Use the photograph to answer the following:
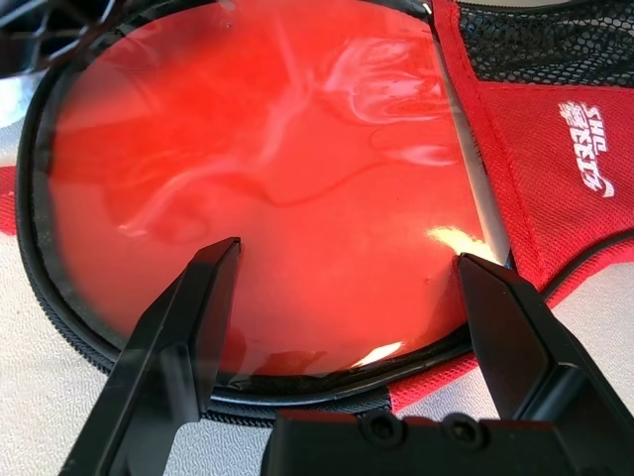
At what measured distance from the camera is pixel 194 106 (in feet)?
0.499

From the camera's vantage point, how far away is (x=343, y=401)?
0.370 ft

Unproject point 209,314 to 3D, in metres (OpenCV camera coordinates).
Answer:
(-0.025, 0.017, 0.090)

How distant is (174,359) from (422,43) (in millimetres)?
158

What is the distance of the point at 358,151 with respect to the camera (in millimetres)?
147

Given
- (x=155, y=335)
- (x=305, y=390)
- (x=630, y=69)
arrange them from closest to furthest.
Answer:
(x=155, y=335), (x=305, y=390), (x=630, y=69)

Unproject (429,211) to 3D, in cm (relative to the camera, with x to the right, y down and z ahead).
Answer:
(4.0, -1.0, 13.9)

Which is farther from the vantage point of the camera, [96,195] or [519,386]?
[96,195]

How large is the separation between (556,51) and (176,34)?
16.6cm

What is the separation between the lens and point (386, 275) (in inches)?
5.17

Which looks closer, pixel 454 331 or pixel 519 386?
pixel 519 386

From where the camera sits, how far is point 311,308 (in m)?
0.128

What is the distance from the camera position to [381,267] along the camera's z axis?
132 millimetres

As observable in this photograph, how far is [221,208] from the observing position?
0.138m

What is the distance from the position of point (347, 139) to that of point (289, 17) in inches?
2.44

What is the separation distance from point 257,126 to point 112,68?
0.064 meters

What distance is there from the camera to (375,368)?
12.1 cm

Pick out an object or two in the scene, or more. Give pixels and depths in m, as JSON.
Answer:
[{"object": "ping-pong paddle", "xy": [268, 188], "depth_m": 0.141}]
